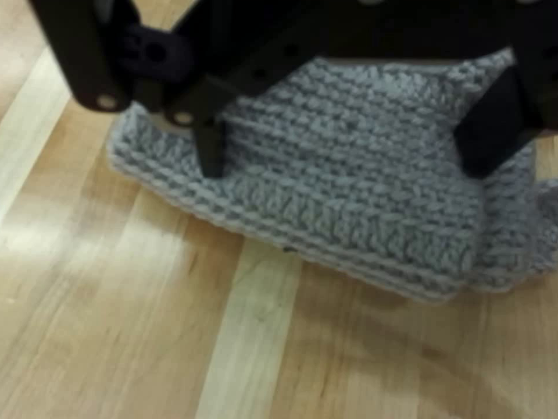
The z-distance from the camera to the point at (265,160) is 6.0 inches.
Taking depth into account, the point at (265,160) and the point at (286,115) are 0.7 inches apart.
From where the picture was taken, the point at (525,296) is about 6.6 inches away.
